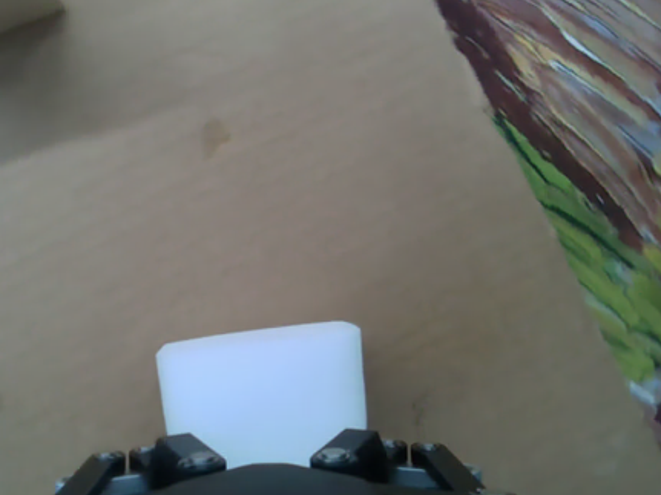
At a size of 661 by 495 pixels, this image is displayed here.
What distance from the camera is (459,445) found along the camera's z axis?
285mm

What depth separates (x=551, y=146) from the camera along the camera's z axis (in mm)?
297

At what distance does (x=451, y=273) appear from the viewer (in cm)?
28.7

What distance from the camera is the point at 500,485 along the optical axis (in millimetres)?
288

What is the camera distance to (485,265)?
289 millimetres

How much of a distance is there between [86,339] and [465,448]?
0.518 feet

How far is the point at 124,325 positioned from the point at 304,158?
98 mm

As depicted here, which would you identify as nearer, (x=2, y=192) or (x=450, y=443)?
(x=2, y=192)

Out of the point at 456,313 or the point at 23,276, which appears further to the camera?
the point at 456,313

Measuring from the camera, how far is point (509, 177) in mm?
293

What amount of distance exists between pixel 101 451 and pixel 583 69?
25.1cm

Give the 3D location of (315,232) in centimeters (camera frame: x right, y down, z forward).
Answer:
(-0.6, -0.6, 28.0)

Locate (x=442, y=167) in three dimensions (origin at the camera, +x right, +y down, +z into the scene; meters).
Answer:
(0.046, -0.033, 0.288)

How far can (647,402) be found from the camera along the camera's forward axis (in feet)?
0.979

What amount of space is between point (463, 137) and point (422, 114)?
0.020m

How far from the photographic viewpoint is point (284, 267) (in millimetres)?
278

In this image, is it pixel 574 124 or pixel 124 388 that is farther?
pixel 574 124

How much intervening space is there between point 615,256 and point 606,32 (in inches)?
3.71

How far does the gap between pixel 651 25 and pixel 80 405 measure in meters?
0.283

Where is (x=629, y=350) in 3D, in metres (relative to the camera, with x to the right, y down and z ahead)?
(0.123, 0.043, 0.298)

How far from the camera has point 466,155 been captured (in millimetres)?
290
